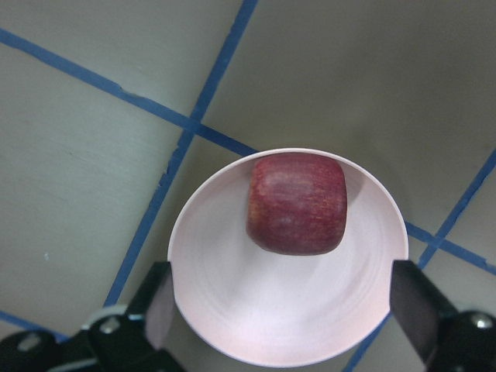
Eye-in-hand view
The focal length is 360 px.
does the dark red apple fall within 10 cm of gripper tips
True or false?
true
How far forward along the tool axis does the plate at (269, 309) sit relative to the gripper's fingertips (cm)?
about 15.5 cm
The gripper should point straight at the plate. How far must it move in each in-plane direction (cm)?
left: 0.1 cm / down: 11.0 cm
